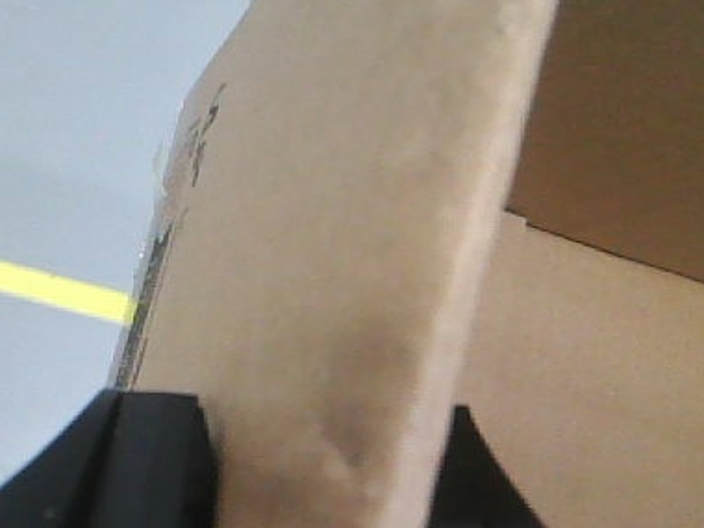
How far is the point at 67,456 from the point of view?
8.8 cm

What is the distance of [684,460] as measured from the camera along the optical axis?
381mm

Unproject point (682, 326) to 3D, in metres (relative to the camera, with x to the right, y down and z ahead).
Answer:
(0.136, 0.026, 0.394)

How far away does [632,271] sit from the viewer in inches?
15.38

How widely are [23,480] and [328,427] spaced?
0.03 metres

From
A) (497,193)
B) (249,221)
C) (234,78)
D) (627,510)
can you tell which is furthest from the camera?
(627,510)

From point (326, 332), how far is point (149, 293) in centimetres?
25.4

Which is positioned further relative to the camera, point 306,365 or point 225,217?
point 225,217

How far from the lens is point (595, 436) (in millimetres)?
369

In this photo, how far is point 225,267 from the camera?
0.13 m

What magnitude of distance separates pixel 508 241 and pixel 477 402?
6.8cm

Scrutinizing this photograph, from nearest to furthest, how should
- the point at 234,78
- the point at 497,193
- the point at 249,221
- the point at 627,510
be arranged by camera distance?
the point at 497,193
the point at 249,221
the point at 234,78
the point at 627,510

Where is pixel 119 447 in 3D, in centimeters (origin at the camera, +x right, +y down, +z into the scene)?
(-2.4, 1.9, 9.3)

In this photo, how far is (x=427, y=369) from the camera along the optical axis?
75 mm

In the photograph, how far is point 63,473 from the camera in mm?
85

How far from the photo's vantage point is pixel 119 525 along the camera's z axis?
0.273ft

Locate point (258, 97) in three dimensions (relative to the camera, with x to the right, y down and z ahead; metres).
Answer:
(-0.016, -0.028, 0.151)

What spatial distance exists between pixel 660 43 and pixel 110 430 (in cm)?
21.6

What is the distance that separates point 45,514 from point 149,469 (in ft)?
0.05

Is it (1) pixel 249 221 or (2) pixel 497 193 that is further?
(1) pixel 249 221

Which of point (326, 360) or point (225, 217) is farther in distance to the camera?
point (225, 217)

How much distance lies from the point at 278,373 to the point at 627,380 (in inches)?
12.23

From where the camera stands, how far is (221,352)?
117mm
